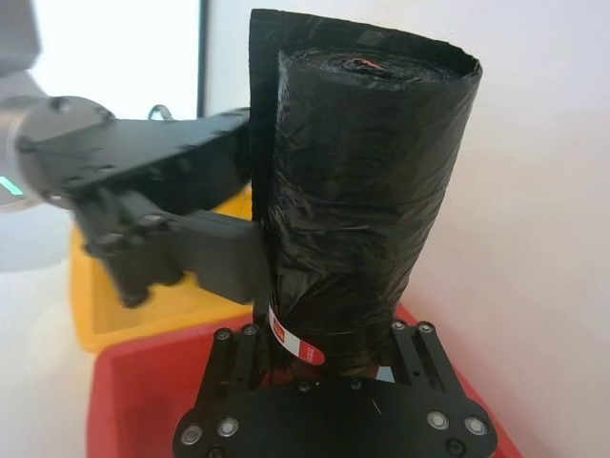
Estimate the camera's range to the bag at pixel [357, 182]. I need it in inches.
3.3

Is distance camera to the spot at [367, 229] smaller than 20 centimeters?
Yep

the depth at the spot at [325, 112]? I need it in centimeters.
7.7

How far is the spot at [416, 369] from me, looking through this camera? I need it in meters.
0.127

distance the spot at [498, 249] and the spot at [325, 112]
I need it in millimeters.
248

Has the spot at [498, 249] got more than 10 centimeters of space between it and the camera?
Yep

